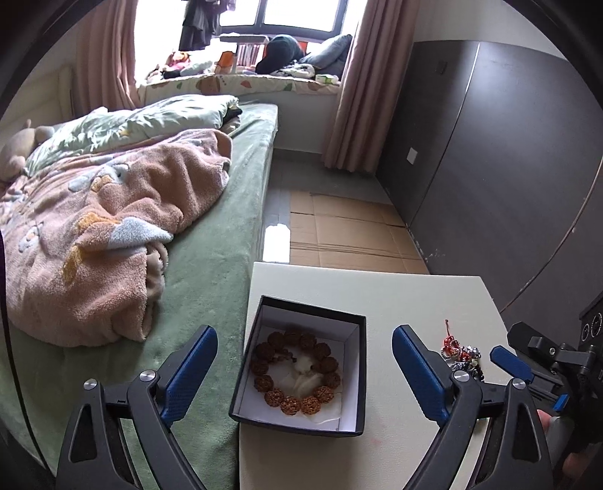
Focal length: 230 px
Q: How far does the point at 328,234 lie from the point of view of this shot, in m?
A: 1.101 m, roughly.
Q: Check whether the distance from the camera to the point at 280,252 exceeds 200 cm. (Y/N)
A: N
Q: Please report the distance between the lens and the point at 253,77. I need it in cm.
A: 115.2 cm, roughly.
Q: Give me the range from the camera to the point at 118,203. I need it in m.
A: Somewhere near 0.262 m.
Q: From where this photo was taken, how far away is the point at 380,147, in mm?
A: Roughly 1467 mm from the viewpoint.
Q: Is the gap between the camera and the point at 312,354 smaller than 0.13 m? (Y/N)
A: N
